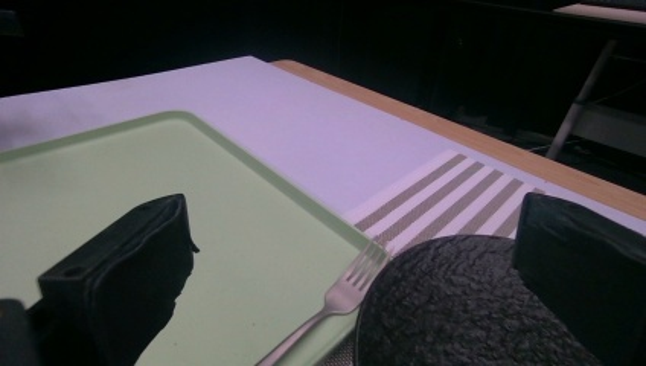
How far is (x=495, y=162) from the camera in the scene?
1.311 feet

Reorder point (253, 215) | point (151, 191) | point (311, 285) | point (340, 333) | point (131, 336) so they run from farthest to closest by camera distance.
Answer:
point (151, 191) > point (253, 215) > point (311, 285) > point (340, 333) > point (131, 336)

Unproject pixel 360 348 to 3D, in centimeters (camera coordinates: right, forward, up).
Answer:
(2.1, 18.3, -9.2)

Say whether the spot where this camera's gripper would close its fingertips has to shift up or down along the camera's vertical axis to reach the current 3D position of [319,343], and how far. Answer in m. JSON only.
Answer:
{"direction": "down", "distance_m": 0.094}

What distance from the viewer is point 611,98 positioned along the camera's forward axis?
136.7 centimetres

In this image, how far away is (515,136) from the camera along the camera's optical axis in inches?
66.22

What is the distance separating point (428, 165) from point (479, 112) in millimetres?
1609

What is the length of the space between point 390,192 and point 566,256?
270 millimetres

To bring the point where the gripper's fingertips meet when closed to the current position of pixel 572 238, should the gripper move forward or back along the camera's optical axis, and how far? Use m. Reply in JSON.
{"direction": "back", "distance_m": 0.042}

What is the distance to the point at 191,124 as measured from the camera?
1.434 feet

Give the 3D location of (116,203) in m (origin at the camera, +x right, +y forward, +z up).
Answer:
(-0.189, 0.302, -0.019)

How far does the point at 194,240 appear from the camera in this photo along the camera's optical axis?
271 millimetres

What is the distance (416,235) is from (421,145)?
171 mm

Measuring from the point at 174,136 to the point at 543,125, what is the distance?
171.6 centimetres

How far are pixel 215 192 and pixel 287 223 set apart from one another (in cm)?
8.4

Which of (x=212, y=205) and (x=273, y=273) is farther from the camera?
(x=212, y=205)

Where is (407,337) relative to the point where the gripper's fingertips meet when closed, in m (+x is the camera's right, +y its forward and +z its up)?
(0.042, 0.085, -0.086)

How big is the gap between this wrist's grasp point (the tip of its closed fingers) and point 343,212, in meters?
0.202

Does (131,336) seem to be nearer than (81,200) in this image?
Yes

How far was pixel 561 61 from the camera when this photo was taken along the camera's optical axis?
144.1cm

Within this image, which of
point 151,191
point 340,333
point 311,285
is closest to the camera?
point 340,333

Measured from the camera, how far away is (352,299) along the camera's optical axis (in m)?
0.232

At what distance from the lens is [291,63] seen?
0.737 meters

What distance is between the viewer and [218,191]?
0.325 meters

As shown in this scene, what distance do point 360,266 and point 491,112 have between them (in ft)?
5.784

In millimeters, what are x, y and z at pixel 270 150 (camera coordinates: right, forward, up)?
(-62, 398, 39)

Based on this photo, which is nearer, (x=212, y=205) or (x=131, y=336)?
(x=131, y=336)
